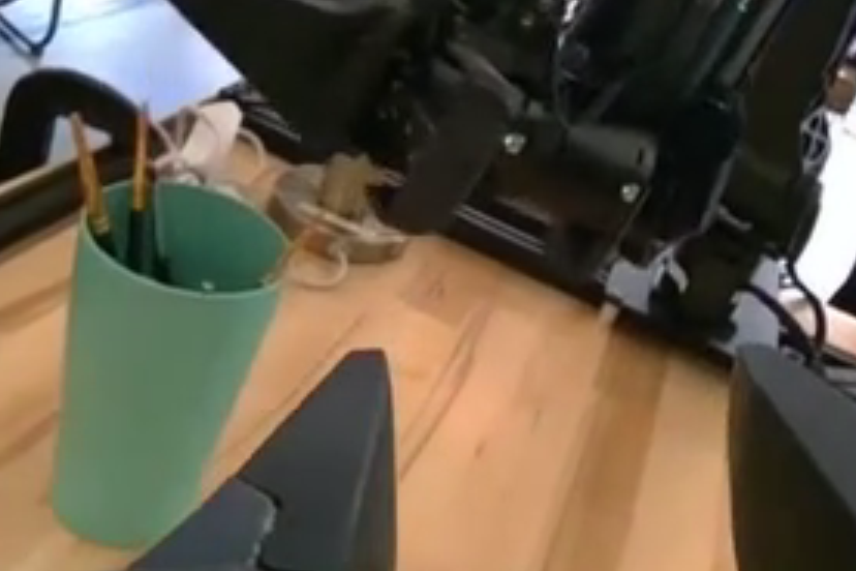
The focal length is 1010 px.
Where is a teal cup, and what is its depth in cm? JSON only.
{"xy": [162, 336], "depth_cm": 34.6}
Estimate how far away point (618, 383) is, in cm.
63.3
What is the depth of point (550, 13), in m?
0.352
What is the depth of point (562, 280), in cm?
71.1
